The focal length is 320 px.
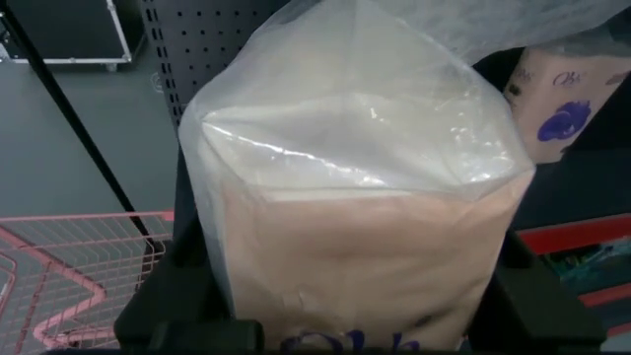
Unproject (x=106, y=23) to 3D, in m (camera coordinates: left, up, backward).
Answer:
(1.283, 0.993, -2.010)

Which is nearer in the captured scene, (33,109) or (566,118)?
(566,118)

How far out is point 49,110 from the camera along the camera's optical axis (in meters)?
1.953

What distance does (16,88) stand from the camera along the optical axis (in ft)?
6.688

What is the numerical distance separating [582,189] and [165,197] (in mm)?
1632

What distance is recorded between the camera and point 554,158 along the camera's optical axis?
0.549 m

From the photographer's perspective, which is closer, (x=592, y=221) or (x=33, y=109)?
(x=592, y=221)

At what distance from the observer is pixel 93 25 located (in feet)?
6.544

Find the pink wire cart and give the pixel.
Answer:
(68, 266)

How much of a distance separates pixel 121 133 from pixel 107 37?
67.2 centimetres

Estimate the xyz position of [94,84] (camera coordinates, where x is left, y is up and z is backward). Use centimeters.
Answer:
(148.4, 66.8, -219.1)

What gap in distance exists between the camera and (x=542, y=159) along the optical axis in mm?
538

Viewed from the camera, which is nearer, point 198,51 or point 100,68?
point 198,51

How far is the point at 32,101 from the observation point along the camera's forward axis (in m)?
1.986

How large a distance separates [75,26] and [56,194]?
110.0 centimetres

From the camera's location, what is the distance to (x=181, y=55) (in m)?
0.471

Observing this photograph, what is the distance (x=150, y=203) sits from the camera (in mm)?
1611

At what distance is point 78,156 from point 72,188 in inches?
9.13
